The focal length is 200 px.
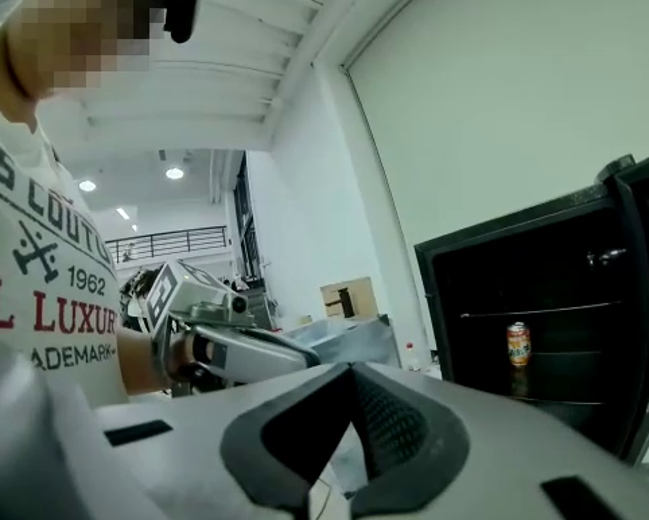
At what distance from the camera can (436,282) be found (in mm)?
342

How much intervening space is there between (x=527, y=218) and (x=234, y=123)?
7.562 feet

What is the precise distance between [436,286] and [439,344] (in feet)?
0.395

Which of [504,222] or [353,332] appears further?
[353,332]

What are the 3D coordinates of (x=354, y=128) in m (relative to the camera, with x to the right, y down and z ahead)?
(0.157, -0.768, 1.053)

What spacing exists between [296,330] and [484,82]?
54.81 inches

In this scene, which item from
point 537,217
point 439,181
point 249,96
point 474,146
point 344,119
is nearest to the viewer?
point 537,217

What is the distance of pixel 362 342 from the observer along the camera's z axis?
0.797 meters

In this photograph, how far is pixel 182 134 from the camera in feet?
5.277

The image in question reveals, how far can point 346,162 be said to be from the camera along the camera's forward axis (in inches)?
39.45

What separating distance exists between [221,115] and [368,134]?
4.755ft

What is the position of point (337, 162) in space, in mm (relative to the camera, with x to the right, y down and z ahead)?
(61, -544, 1067)

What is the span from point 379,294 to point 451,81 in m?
1.025

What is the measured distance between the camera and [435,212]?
2.632ft

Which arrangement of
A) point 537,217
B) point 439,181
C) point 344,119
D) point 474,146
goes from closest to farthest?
1. point 537,217
2. point 474,146
3. point 439,181
4. point 344,119

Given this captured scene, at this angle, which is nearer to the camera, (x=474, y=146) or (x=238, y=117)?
(x=474, y=146)

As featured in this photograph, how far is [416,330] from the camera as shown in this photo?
941 mm

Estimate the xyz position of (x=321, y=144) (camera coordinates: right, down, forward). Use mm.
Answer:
(-37, -717, 1173)

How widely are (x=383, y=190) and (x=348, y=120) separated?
480 mm

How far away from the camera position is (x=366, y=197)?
0.980m

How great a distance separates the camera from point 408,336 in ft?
2.996

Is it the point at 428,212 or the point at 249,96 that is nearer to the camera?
the point at 428,212

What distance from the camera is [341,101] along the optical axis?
1.064 meters
